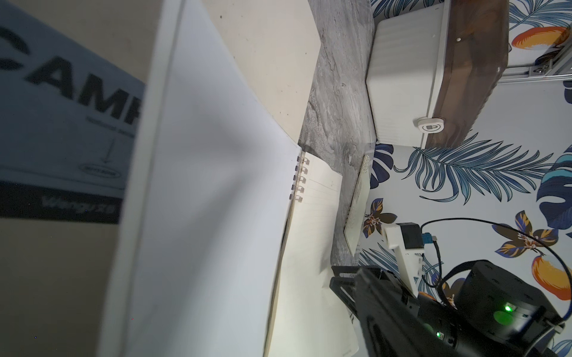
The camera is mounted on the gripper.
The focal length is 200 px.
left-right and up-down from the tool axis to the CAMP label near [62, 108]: Left 75 mm, up 75 mm.
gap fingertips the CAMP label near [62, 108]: 106 mm.
